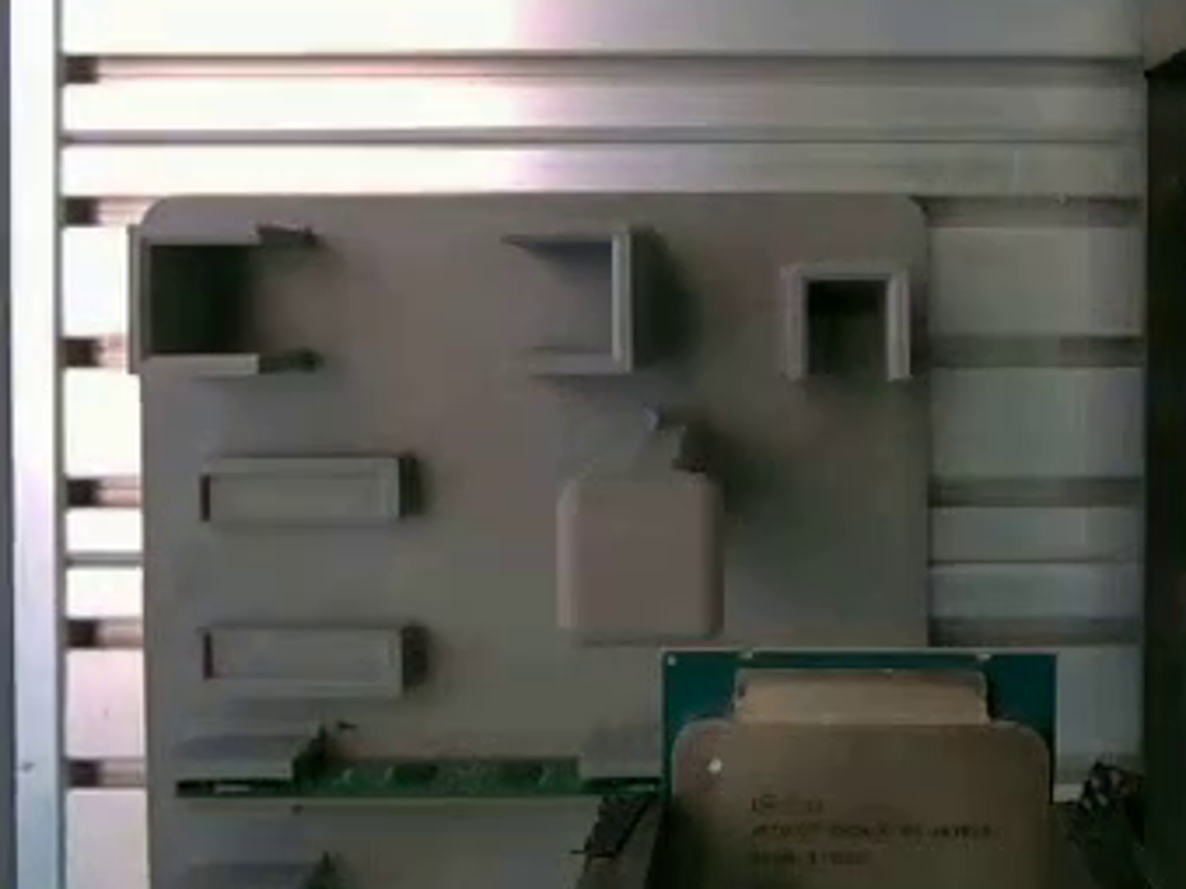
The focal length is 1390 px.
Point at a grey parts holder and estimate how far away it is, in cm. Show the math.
Position in the image: (481, 449)
Opposite edges: (148, 569), (924, 558)
Size in pixels = √((924 - 148)² + (569 - 558)²) = 776 px
Actual size ≈ 21.5 cm
Distance = focal length × actual size / size in pixels = 1390 × 21.5 / 776 = 38.5 cm
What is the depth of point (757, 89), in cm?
38.9
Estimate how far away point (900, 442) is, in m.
0.39
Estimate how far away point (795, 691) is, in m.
0.16
